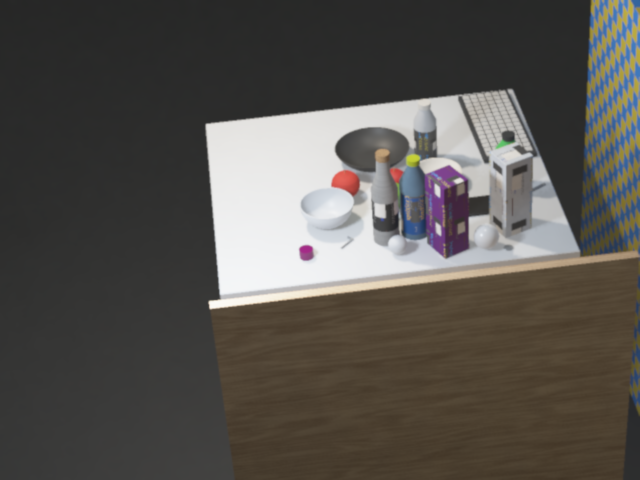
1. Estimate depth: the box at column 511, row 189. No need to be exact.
Looks like 11 feet.
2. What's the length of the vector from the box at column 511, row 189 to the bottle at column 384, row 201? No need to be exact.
Around 1 foot.
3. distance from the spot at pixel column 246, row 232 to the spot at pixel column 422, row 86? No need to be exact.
Approximately 6 feet.
